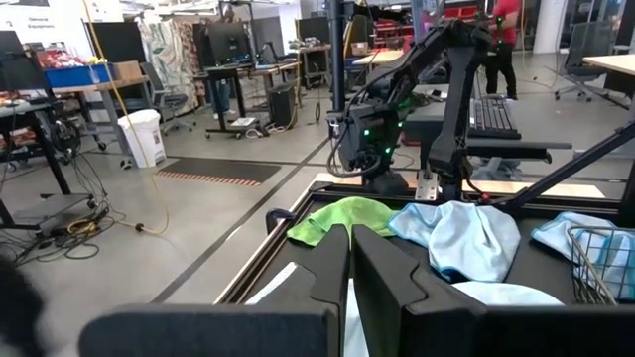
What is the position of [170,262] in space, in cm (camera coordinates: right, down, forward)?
(-102.0, 54.6, 217.0)

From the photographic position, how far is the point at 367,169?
61.6cm

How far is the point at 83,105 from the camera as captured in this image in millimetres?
4412

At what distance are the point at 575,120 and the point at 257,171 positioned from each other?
12.280 ft

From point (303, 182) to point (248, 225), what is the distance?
0.77m

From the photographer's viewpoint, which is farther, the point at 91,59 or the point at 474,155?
the point at 91,59

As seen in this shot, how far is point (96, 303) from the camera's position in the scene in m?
1.87

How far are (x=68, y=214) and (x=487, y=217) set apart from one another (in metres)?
3.44

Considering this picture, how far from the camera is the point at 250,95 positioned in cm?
550.8

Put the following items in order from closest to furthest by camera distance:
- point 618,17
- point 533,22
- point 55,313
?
1. point 55,313
2. point 618,17
3. point 533,22

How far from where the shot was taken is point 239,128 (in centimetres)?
461.5

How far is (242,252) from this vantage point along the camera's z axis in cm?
218.5

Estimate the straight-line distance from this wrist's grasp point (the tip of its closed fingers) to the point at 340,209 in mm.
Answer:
628

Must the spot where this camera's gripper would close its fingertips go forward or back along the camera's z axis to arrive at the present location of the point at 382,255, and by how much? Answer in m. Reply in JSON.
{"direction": "back", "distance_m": 0.029}

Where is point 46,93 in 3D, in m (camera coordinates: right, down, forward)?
(-2.315, -0.744, 2.684)

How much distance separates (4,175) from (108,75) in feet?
6.17

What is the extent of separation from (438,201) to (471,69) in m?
0.32

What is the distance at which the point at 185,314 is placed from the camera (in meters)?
0.04

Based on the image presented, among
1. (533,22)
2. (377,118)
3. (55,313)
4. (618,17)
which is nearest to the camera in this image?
(377,118)

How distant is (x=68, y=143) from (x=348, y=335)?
4.09 m

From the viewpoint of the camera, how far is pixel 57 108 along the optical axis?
2.69 metres

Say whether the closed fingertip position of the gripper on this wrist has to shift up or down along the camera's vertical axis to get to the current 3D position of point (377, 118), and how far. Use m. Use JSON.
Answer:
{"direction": "up", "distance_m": 0.129}

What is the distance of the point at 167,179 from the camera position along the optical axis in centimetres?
348.0

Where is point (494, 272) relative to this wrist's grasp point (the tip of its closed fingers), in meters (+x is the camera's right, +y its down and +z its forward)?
(0.292, 0.138, 0.444)

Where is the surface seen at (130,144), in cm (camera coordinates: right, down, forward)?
(-221.0, -43.6, 371.4)

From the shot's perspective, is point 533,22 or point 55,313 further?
point 533,22

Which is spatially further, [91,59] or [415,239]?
[91,59]
